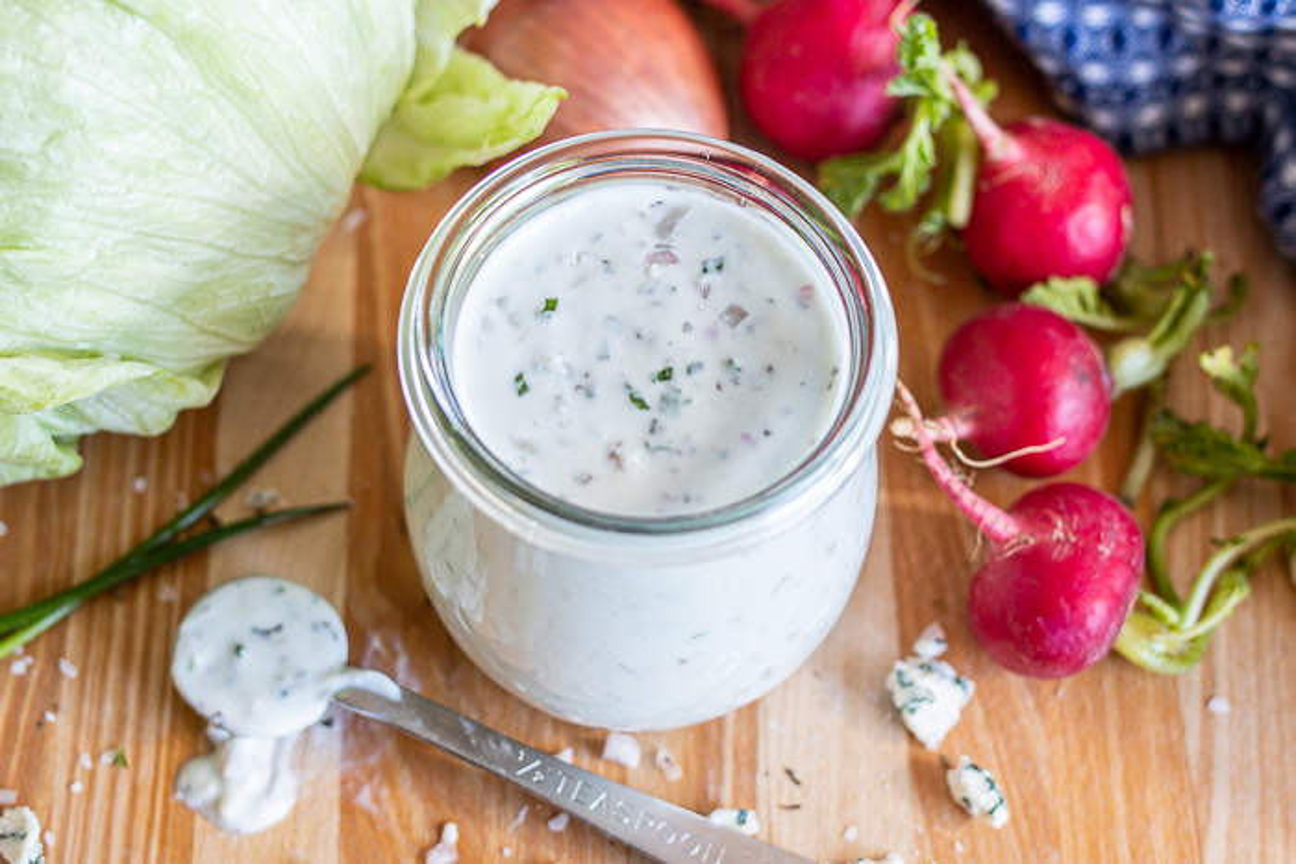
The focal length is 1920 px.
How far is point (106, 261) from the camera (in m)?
0.284
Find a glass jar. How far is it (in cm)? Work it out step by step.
Position in the image: (611, 568)
Endpoints: (628, 729), (645, 135)
Size in the image = √((645 - 628)² + (729 - 135)²) = 594 px
Real size ≈ 8.2 cm
Distance = focal length × real size / size in the image = 1920 × 8.2 / 594 = 26.5 cm
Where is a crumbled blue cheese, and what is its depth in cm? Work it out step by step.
Position in the image: (928, 698)
Endpoints: (908, 659), (948, 733)
Size in the image = √((948 - 908)² + (733 - 659)²) = 84 px
Real size ≈ 1.3 cm
Distance = focal length × real size / size in the image = 1920 × 1.3 / 84 = 29.7 cm
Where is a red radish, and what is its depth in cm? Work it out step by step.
Position in the image: (1052, 376)
Endpoints: (893, 432), (1211, 295)
Size in the image = √((1211 - 893)² + (432 - 295)²) = 346 px
Real size ≈ 5.7 cm
Distance = focal length × real size / size in the image = 1920 × 5.7 / 346 = 31.6 cm
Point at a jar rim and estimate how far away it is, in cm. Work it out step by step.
Position in the image: (702, 174)
Endpoints: (398, 341), (895, 333)
Size in the image = √((895 - 398)² + (341 - 333)²) = 497 px
Real size ≈ 6.8 cm
Distance = focal length × real size / size in the image = 1920 × 6.8 / 497 = 26.3 cm
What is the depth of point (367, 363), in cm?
33.9
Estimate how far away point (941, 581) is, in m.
0.322
